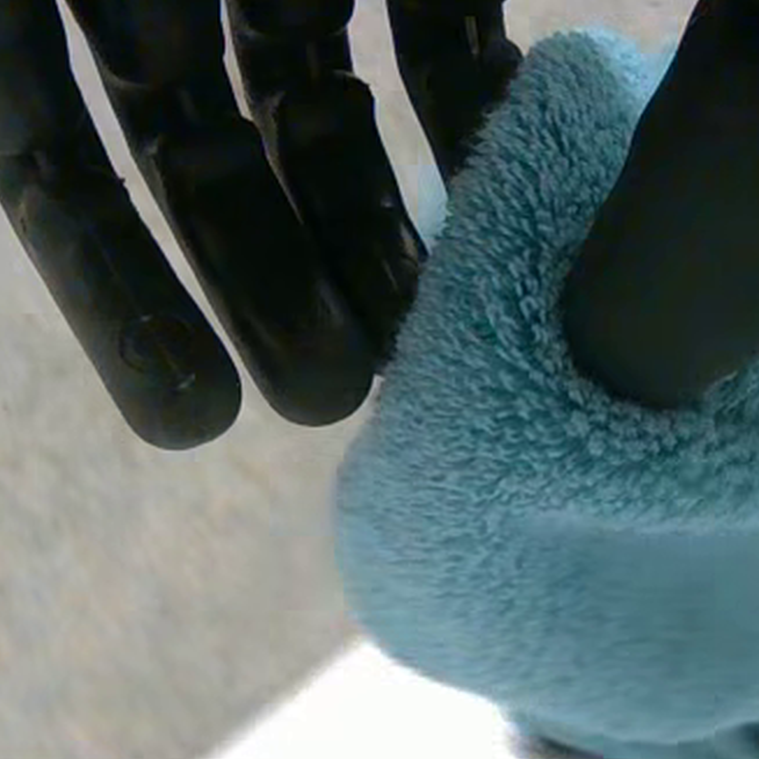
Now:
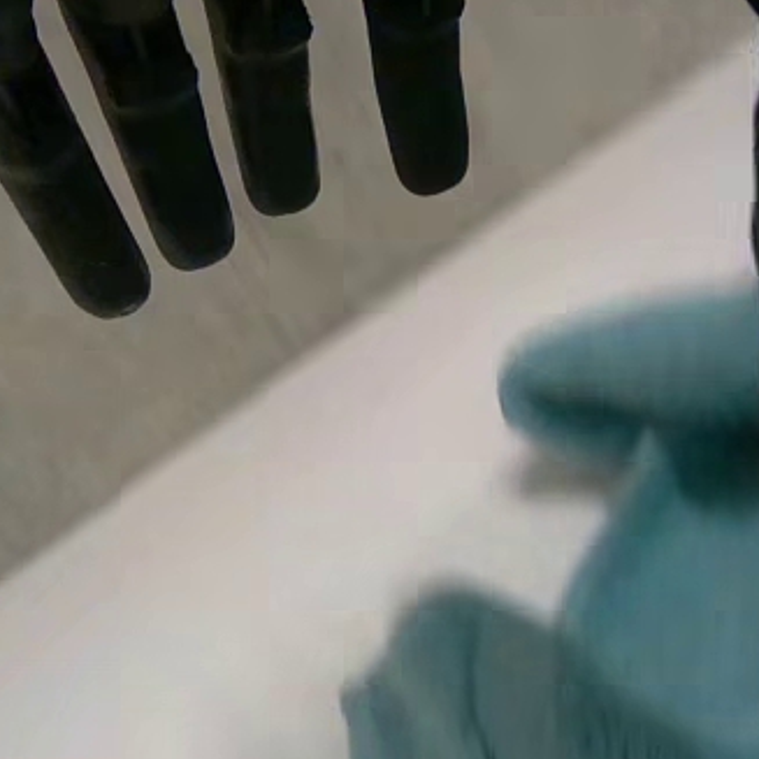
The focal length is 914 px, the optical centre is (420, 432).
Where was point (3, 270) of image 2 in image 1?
[188, 465]
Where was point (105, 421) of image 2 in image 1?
[280, 612]
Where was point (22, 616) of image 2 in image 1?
out of view
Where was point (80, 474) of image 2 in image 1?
[254, 668]
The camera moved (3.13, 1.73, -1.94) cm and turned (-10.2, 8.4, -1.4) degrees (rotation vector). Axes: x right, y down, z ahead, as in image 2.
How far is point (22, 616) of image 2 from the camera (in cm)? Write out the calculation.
In image 1: out of view, so can't triangulate
Depth by eye ≈ 55.4 cm
